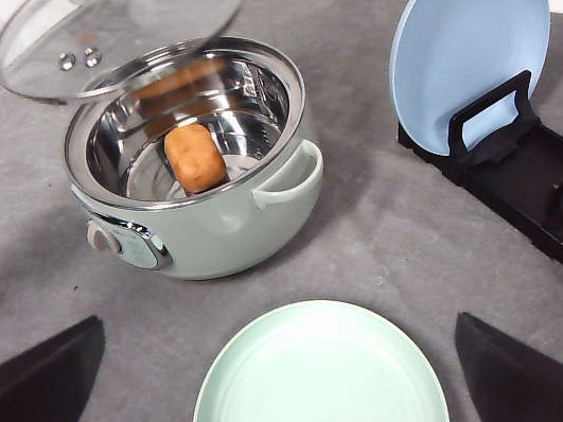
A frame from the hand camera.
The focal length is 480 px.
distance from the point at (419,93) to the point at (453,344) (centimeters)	41.8
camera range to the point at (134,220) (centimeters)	40.6
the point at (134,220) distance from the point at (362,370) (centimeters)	23.2
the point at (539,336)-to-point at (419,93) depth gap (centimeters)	8.4
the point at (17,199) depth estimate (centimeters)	62.9
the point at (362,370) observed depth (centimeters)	40.8
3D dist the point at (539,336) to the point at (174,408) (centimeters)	32.0
